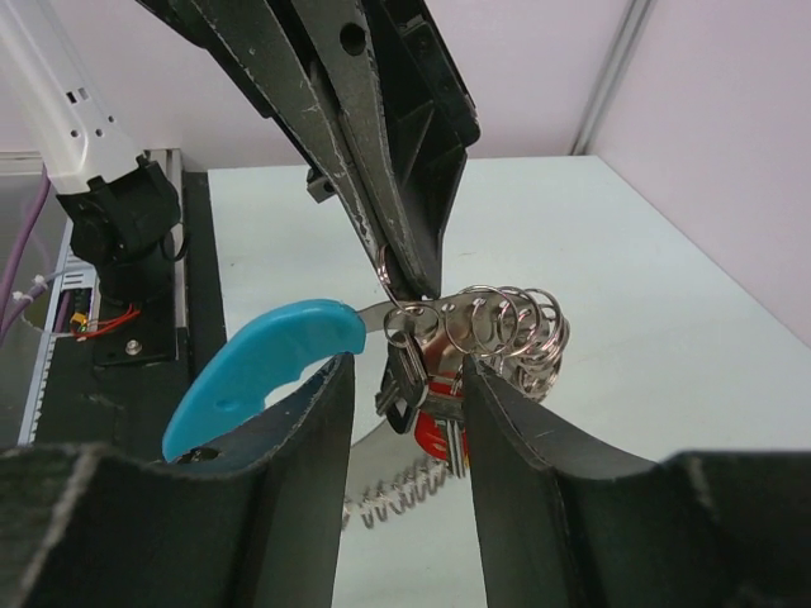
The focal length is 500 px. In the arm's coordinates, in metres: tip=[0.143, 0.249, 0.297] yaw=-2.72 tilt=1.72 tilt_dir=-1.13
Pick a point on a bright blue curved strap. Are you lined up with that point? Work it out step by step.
Bright blue curved strap: at (269, 355)
Going straight down, the gripper lands at: (407, 363)
Error right in the picture ≈ -0.041 m
Error up in the picture ≈ 0.003 m
Picture right, in the arm's axes = (cos(yaw), sin(yaw)) = (cos(-2.72), sin(-2.72)) = (-0.912, -0.409)
Picture up, in the arm's axes = (-sin(yaw), cos(yaw)) = (0.409, -0.912)
Move = error right * picture right + error up * picture up = -0.041 * (-0.912, -0.409) + 0.003 * (0.409, -0.912) = (0.039, 0.014) m
Goal = tip + move = (0.143, 0.249) + (0.039, 0.014) = (0.182, 0.263) m
Length of the move = sqrt(0.039^2 + 0.014^2) = 0.041 m
Lined up (within 0.02 m)? 0.041 >= 0.02, so no
